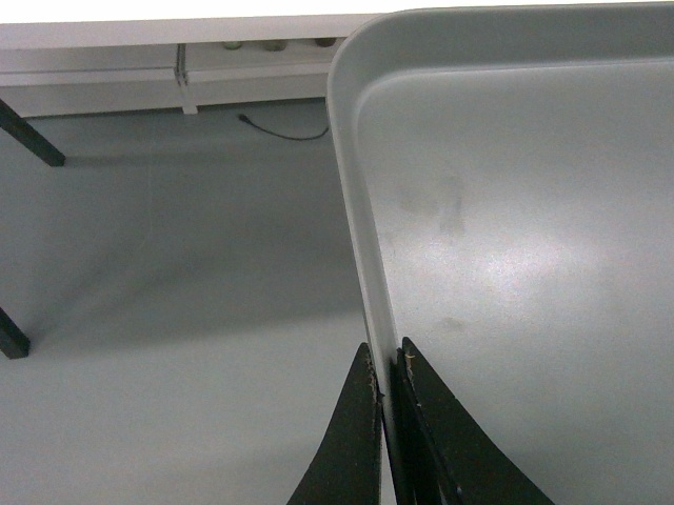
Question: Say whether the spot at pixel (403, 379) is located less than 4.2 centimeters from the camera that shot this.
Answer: no

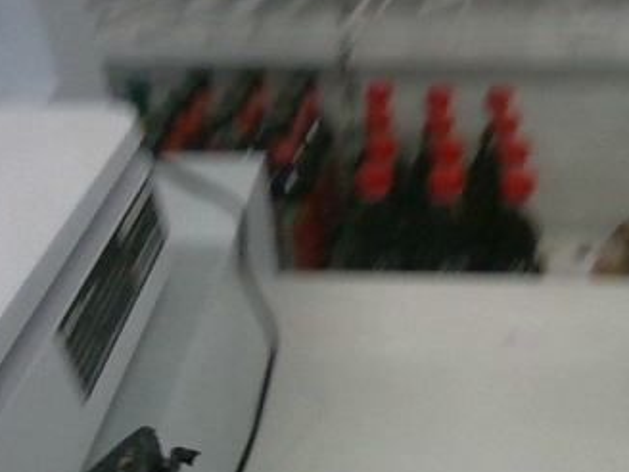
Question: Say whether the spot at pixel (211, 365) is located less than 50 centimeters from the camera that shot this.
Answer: yes

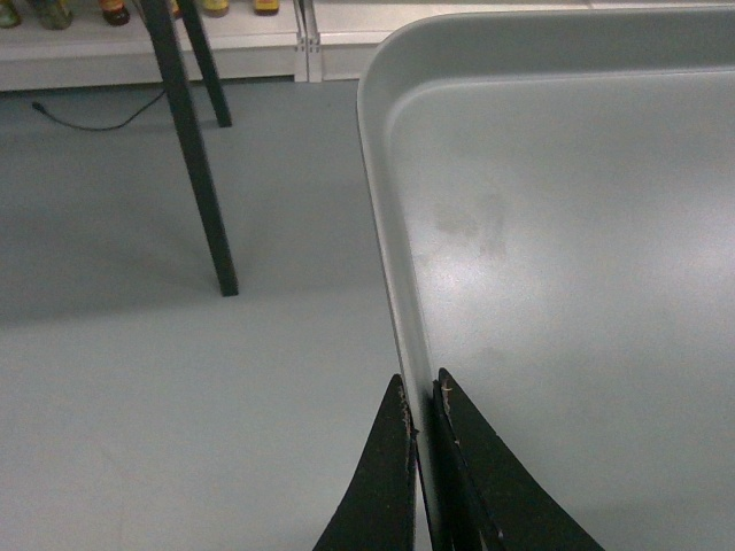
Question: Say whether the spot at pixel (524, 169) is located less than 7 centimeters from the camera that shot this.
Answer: no

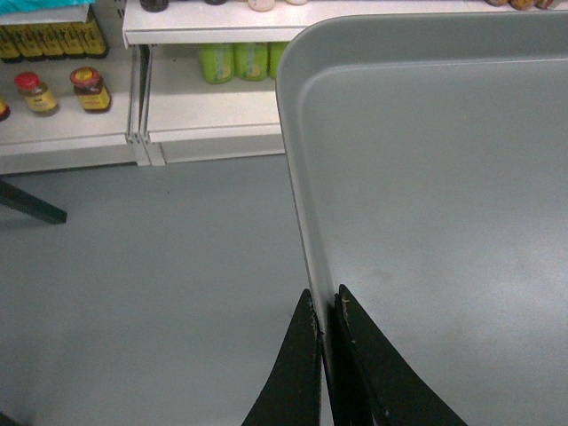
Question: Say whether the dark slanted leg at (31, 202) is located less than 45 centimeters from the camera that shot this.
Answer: no

